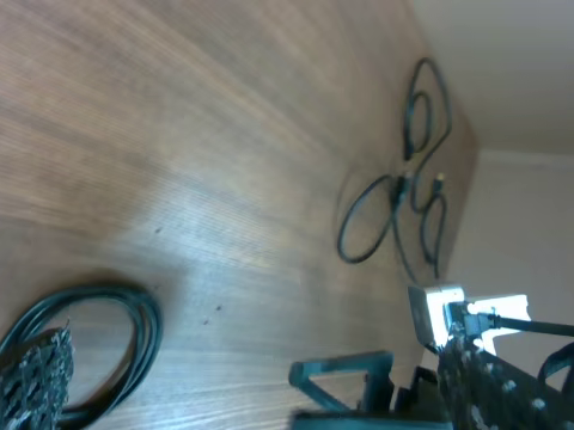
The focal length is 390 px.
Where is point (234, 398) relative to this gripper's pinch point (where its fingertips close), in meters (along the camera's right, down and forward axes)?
(-0.046, 0.153, 0.296)

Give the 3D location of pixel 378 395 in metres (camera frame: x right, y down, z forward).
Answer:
(0.067, 0.134, 0.291)

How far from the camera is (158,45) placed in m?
0.260

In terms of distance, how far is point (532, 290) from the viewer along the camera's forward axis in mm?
783

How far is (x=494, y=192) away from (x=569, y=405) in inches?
35.28

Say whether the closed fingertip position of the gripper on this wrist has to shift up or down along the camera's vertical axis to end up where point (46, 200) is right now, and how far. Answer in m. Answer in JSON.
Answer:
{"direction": "up", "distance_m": 0.043}

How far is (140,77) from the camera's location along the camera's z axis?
25.3 centimetres

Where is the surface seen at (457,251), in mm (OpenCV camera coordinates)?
(372, 80, 875)

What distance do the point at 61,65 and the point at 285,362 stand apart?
0.372 m

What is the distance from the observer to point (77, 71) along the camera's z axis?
0.728 feet

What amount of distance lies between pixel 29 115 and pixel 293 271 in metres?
0.294

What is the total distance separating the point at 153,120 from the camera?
26.7 centimetres

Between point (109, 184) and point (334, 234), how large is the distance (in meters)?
0.293

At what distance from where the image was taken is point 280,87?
359 millimetres

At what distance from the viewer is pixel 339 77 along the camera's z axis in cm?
42.8

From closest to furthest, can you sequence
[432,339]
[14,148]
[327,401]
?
[14,148]
[432,339]
[327,401]

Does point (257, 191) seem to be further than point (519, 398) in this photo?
Yes

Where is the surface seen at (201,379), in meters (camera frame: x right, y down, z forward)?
(-0.079, 0.151, 0.349)

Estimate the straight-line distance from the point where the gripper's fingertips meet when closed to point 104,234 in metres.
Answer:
0.197

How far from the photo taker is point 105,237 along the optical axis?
254mm

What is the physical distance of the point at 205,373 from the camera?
0.352 meters

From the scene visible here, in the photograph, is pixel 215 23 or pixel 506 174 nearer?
pixel 215 23

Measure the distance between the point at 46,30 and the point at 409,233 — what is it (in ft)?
1.925

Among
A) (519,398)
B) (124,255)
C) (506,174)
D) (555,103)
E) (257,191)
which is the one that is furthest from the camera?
(506,174)

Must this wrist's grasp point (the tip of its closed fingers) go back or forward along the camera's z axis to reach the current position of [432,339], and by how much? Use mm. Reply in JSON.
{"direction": "forward", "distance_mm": 150}

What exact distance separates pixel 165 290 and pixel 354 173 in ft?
0.935
